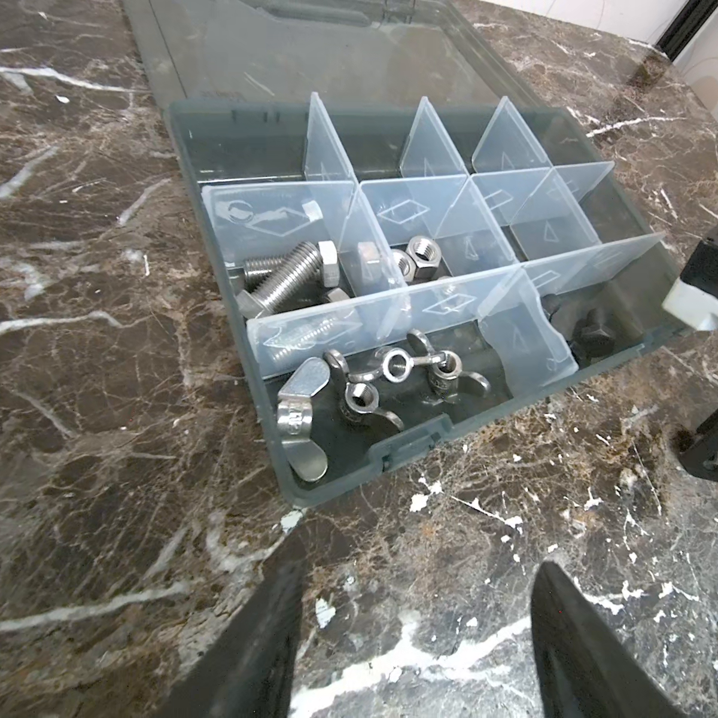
Operator: How far to the left or right of where the gripper is pointing is the organiser box at x=335, y=490? [cm] Roughly is fine. Format: JSON Count left as positive.
Robot: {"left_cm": 3}
Operator: Robot, how far forward along the approach axis is the organiser box at x=335, y=490 from your fingertips? [cm] Roughly is fine. Format: JSON
Robot: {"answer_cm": 5}
